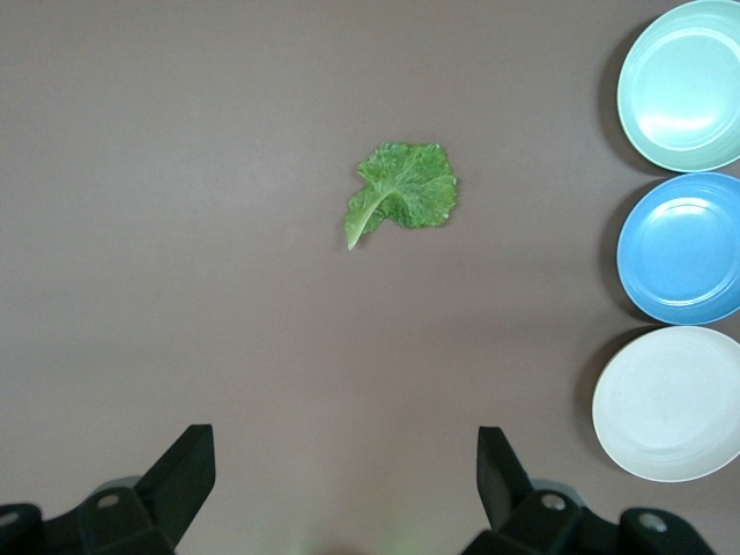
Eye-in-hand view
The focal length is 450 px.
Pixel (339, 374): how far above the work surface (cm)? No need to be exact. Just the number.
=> 0
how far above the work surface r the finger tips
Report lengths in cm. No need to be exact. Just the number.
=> 46
